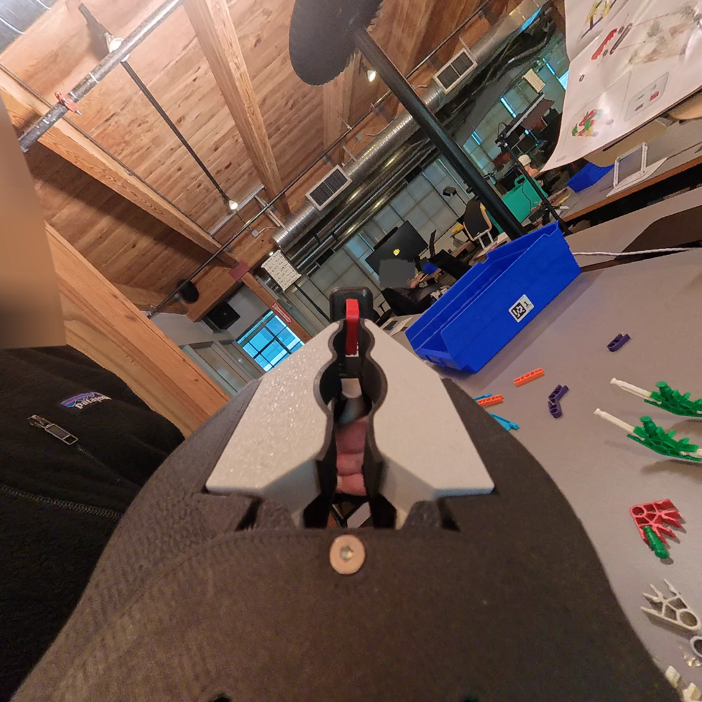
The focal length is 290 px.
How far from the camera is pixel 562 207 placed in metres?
2.087

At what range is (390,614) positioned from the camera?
4.3cm

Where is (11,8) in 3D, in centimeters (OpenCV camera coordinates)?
(-121.4, -122.5, 105.3)

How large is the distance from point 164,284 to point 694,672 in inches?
217.39

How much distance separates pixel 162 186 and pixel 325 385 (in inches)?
161.76

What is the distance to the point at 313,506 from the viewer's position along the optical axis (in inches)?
10.10

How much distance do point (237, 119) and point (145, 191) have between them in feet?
3.961

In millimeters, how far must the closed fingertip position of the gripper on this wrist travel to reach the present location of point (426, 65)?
6130

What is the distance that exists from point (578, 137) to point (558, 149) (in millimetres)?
29

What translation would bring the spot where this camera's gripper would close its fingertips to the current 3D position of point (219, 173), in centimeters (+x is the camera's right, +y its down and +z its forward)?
(-161.3, -215.8, 346.0)

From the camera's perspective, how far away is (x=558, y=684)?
0.037 meters

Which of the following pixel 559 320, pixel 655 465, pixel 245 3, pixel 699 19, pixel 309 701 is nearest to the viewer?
pixel 309 701

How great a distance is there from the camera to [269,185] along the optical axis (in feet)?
13.383

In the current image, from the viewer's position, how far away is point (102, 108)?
7.398 ft

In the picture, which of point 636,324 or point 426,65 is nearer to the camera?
point 636,324

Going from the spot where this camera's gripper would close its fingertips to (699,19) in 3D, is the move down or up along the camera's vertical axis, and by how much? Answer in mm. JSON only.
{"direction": "up", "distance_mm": 258}

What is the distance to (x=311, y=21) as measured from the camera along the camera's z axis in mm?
856

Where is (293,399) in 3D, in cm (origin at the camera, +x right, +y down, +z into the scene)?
(-1.7, 1.4, 8.6)

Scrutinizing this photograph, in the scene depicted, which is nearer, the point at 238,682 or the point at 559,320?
the point at 238,682

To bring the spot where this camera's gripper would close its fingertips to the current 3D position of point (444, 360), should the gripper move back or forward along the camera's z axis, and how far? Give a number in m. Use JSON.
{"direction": "forward", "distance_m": 0.391}

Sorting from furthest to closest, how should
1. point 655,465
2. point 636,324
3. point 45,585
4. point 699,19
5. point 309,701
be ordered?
point 636,324
point 699,19
point 655,465
point 45,585
point 309,701

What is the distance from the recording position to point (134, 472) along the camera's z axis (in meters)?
0.248

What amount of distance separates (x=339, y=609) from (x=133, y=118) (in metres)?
3.609

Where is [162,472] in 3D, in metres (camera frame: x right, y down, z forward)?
(-0.042, 0.027, 0.066)

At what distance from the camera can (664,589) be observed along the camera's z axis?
169mm

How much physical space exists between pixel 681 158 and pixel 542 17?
5395 millimetres

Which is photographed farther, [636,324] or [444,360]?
[444,360]
